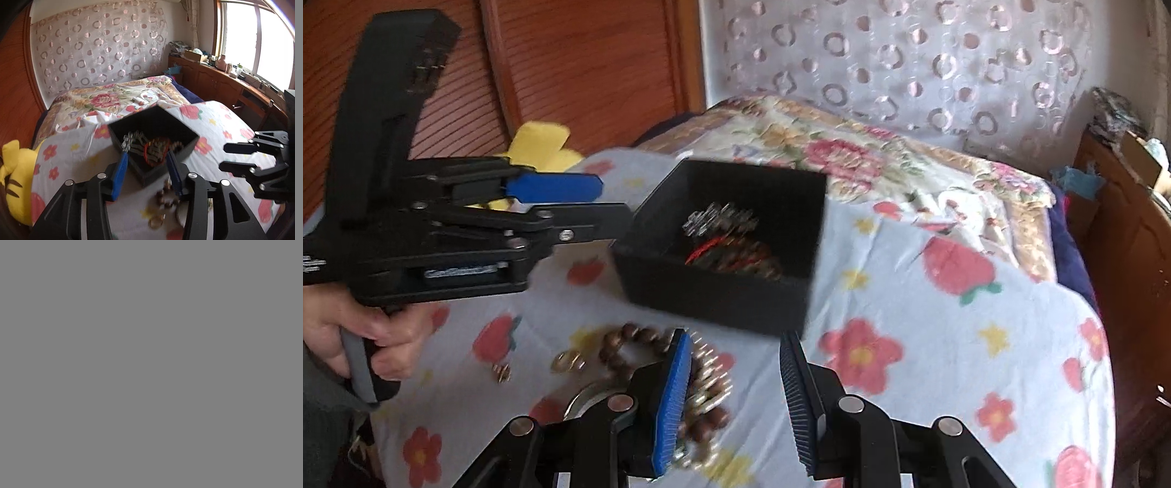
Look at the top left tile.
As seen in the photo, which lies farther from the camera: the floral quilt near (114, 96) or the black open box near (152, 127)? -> the floral quilt
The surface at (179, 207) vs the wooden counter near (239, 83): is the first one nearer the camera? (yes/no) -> yes
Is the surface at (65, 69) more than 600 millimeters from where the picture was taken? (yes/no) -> yes
